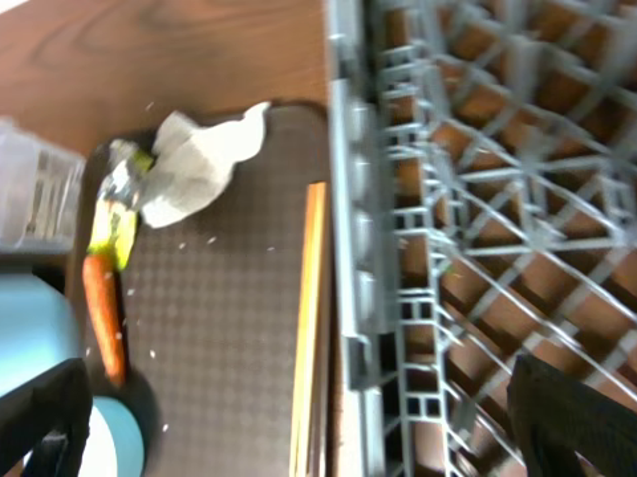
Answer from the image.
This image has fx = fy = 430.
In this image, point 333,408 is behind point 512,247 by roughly 45 mm.
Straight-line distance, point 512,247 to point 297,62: 253 mm.
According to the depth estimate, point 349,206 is 258 mm from the camera.
